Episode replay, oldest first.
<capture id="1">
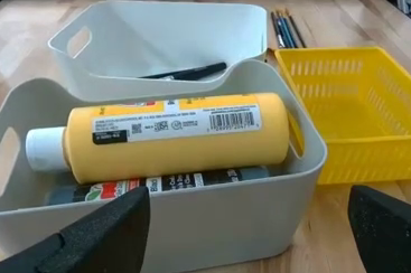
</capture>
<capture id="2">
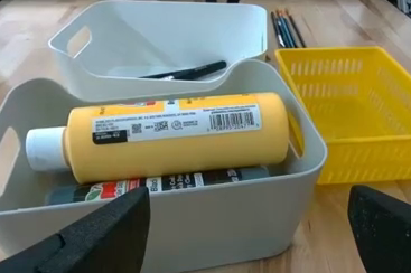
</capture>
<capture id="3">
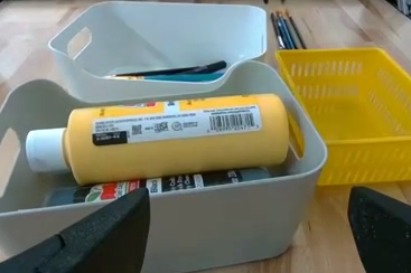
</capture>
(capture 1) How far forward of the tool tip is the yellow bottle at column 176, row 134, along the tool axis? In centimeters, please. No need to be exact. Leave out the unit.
11
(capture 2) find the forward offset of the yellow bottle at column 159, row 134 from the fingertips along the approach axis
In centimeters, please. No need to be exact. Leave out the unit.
11
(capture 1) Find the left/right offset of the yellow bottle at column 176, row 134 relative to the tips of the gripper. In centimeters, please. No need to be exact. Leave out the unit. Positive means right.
-4
